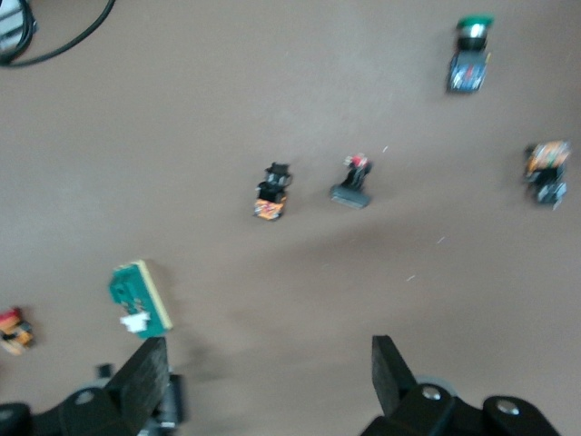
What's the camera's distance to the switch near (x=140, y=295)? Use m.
roughly 0.521 m
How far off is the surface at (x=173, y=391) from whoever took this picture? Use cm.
roughly 40.4 cm
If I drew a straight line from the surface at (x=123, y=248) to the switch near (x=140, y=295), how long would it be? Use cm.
roughly 8.3 cm
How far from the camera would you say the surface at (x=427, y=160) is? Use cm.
roughly 45.5 cm
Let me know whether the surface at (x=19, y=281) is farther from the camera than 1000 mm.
no
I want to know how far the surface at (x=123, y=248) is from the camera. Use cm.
roughly 54.9 cm
